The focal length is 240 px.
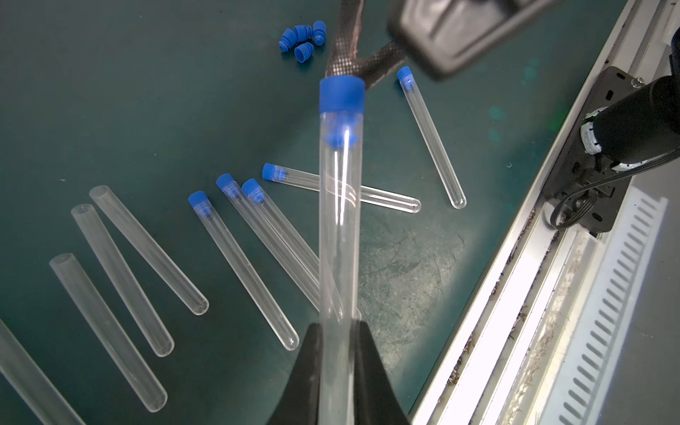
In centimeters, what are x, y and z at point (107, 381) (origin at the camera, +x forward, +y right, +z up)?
(18.8, -18.2, -13.0)

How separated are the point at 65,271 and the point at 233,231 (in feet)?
0.470

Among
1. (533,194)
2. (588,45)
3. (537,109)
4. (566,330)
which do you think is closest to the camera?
(566,330)

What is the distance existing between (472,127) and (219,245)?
28.7 cm

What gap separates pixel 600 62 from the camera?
0.296 m

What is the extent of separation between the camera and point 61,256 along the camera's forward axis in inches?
8.16

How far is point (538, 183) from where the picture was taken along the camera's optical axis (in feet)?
0.828

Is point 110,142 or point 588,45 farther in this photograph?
point 588,45

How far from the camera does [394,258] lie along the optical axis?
225 mm

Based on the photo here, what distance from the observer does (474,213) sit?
240mm

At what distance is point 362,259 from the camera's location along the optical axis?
0.730 feet

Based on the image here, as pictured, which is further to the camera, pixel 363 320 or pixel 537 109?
pixel 537 109

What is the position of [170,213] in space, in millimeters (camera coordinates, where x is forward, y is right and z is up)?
(221, -155, -6)

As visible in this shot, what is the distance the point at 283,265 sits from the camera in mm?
215

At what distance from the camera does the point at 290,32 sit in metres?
0.266

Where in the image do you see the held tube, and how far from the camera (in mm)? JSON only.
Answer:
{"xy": [338, 258], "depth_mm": 87}

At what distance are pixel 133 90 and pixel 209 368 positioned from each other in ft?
0.883

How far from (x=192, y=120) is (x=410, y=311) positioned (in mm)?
277

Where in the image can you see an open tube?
[22,379]
